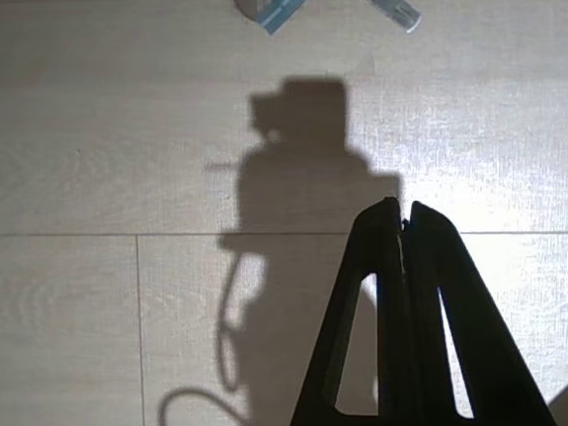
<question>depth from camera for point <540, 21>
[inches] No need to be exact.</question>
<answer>around 20 inches</answer>
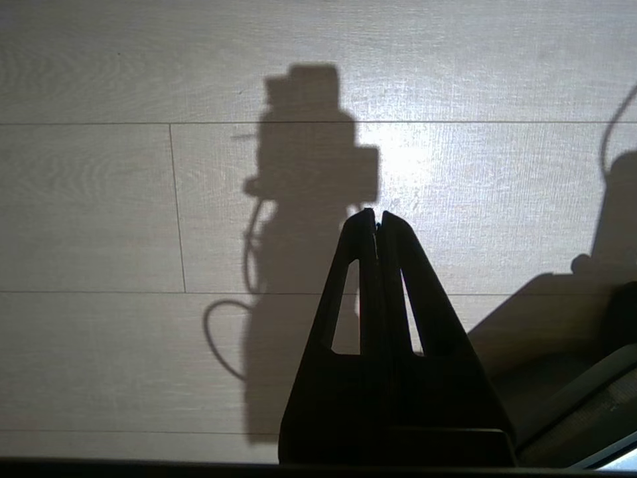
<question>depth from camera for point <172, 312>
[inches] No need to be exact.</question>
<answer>around 21 inches</answer>
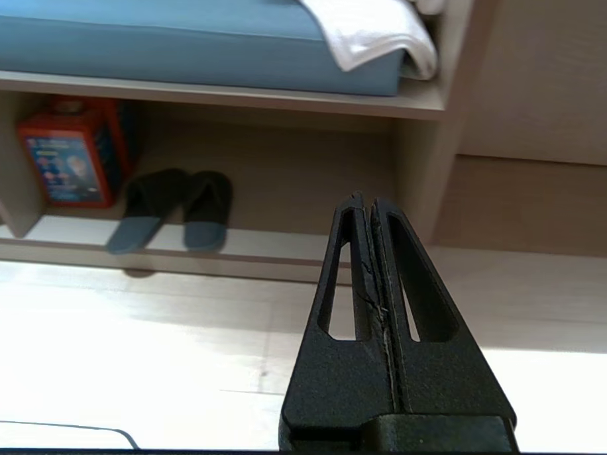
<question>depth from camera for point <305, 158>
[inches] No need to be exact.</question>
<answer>around 43 inches</answer>
